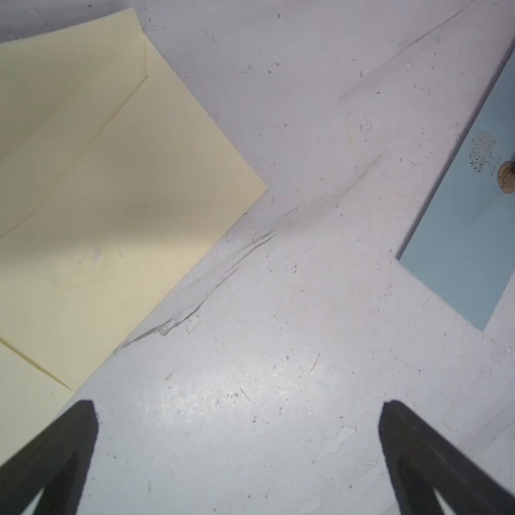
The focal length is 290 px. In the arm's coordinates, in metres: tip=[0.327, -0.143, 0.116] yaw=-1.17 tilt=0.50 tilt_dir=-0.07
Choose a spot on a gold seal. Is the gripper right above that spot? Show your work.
Gold seal: pixel (504, 180)
Where the gripper would land: (206, 332)
Offset right in the picture ≈ 0.254 m
Offset up in the picture ≈ 0.103 m
Picture right, in the arm's axes = (cos(yaw), sin(yaw)) = (cos(-1.17), sin(-1.17)) = (0.390, -0.921)
Picture up, in the arm's axes = (-sin(yaw), cos(yaw)) = (0.921, 0.390)
Move = offset right × picture right + offset up × picture up = 0.254 × (0.390, -0.921) + 0.103 × (0.921, 0.390) = (0.194, -0.194) m
New position = tip + move = (0.327, -0.143) + (0.194, -0.194) = (0.521, -0.337) m
Length of the move = √(0.194² + (-0.194)²) = 0.274 m
Lined up (within 0.02 m)? 0.274 ≥ 0.02, so no
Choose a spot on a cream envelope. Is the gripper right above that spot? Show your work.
Cream envelope: pixel (104, 201)
Where the gripper would land: (206, 332)
Offset right in the picture ≈ -0.060 m
Offset up in the picture ≈ 0.077 m
Picture right, in the arm's axes = (cos(yaw), sin(yaw)) = (cos(-1.17), sin(-1.17)) = (0.390, -0.921)
Picture up, in the arm's axes = (-sin(yaw), cos(yaw)) = (0.921, 0.390)
Move = offset right × picture right + offset up × picture up = -0.060 × (0.390, -0.921) + 0.077 × (0.921, 0.390) = (0.048, 0.085) m
New position = tip + move = (0.327, -0.143) + (0.048, 0.085) = (0.375, -0.058) m
Length of the move = √(0.048² + 0.085²) = 0.098 m
Lined up (within 0.02 m)? 0.098 ≥ 0.02, so no
